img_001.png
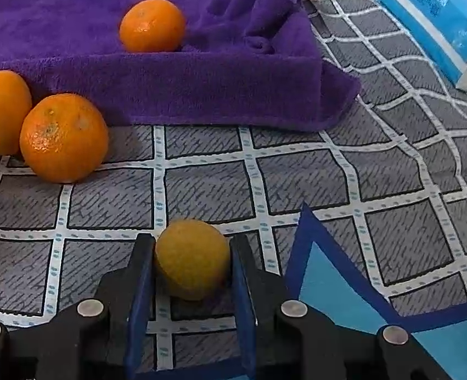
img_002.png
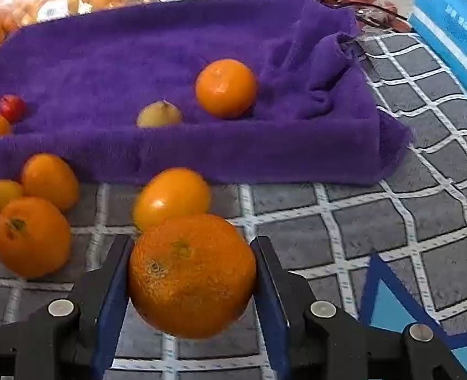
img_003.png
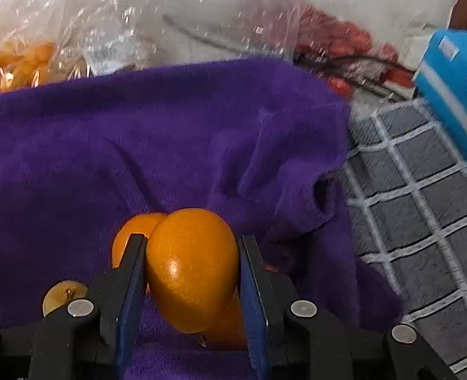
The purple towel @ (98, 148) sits 230 mm from the camera.
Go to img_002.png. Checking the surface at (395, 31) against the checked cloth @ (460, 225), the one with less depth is the checked cloth @ (460, 225).
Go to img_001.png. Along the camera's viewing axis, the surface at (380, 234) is 137 mm out.
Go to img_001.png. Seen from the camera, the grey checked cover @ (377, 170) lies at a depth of 154 mm.
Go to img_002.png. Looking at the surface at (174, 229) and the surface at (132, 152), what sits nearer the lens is the surface at (174, 229).
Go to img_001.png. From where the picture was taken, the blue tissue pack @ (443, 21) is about 208 mm away.
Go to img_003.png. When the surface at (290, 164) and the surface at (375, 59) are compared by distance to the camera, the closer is the surface at (290, 164).
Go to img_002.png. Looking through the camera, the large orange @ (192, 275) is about 92 mm away.
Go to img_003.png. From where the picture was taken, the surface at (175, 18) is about 237 mm away.
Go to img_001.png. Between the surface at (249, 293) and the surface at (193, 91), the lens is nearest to the surface at (249, 293).
